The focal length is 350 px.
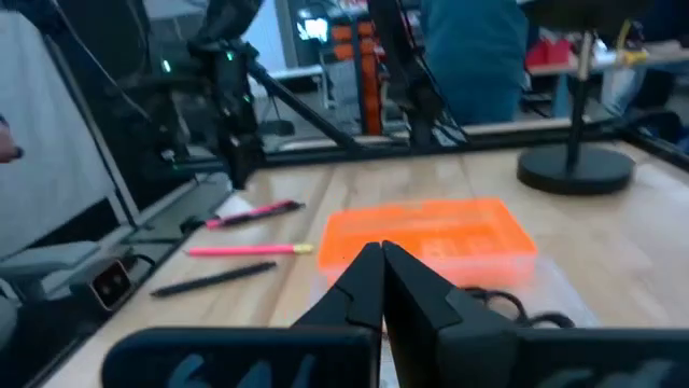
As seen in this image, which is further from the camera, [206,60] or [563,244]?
[206,60]

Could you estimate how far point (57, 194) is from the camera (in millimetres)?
1975

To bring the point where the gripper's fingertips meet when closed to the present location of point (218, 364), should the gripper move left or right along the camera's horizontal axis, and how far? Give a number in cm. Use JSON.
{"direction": "left", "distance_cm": 2.4}

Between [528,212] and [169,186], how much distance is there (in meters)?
2.909

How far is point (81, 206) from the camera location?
6.933 ft

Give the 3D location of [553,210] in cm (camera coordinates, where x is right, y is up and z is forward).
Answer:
(27.3, -2.0, 45.3)

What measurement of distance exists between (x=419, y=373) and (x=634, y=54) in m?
2.564

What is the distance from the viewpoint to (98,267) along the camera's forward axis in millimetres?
369

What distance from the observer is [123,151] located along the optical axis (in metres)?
2.387

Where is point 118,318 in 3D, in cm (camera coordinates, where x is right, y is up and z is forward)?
(-24.4, -13.2, 37.0)

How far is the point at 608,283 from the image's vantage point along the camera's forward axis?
1.063ft

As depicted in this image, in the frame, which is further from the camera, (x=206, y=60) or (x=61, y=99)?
(x=61, y=99)

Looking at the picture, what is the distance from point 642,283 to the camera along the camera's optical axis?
1.045ft

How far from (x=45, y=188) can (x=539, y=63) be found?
2.913m

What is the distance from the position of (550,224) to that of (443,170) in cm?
22.2

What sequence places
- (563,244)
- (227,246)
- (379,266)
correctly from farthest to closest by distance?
1. (227,246)
2. (563,244)
3. (379,266)

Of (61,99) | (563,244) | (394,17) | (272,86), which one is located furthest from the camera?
(61,99)

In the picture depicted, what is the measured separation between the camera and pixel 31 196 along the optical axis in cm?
184.1

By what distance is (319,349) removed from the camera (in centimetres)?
3.5

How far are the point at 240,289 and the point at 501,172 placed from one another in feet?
1.468

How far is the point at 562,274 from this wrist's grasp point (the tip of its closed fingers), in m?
0.318

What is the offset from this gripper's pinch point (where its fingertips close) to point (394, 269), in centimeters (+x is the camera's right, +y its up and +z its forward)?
(0.1, 0.1, -2.5)

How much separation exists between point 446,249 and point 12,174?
89.28 inches

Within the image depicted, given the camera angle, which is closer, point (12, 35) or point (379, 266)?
point (379, 266)

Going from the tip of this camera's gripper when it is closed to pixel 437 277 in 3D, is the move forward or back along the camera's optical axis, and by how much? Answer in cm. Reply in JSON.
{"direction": "back", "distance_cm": 3.1}

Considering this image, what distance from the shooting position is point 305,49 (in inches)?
163.11

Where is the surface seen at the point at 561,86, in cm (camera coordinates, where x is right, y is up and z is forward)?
(140.9, 71.0, 225.1)
